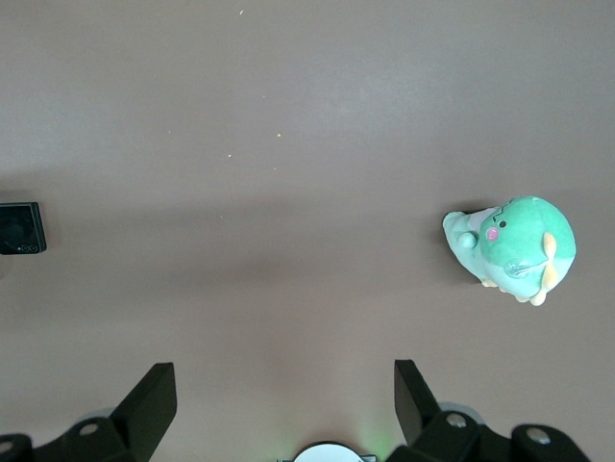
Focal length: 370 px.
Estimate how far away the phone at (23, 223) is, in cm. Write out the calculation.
Real span ≈ 8.7 cm
Opposite edges: (23, 202), (23, 254)
Apparent span = 254 - 202 = 52 px
Distance = focal length · real span / apparent span = 370 · 8.7 / 52 = 61.9 cm
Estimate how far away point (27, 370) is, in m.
0.674
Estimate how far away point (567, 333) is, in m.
0.636
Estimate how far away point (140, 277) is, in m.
0.626
